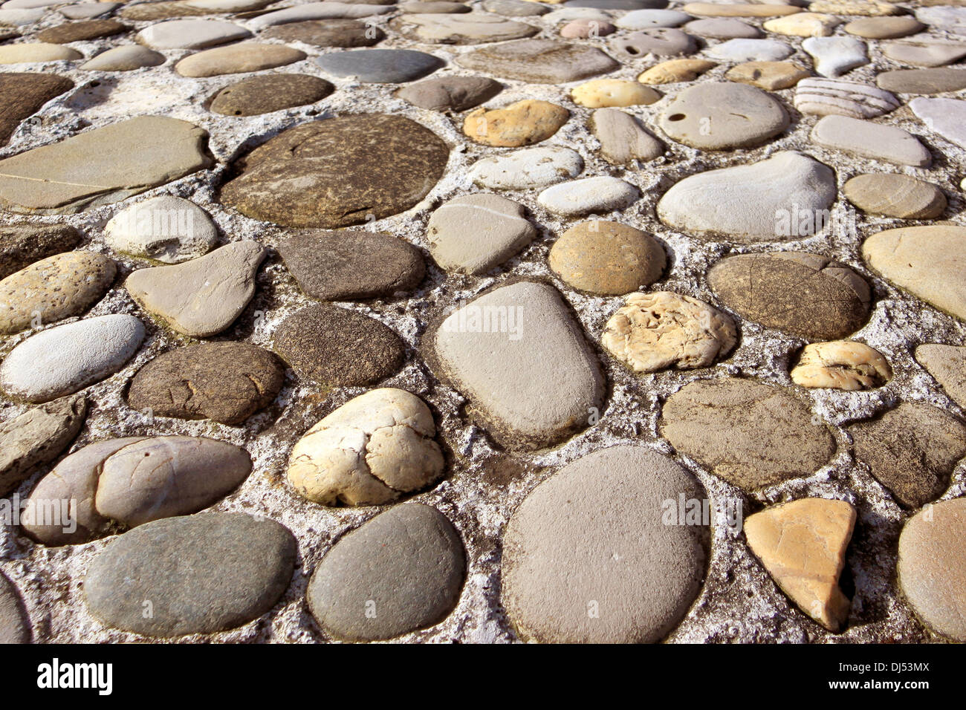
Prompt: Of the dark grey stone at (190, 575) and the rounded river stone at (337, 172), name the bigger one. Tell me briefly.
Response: Looks like the rounded river stone.

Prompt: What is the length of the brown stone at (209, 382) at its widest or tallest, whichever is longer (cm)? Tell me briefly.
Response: I'd put the brown stone at (209, 382) at 9.0 cm.

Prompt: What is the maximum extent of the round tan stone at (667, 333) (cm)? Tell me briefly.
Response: Roughly 8.0 cm at its longest.

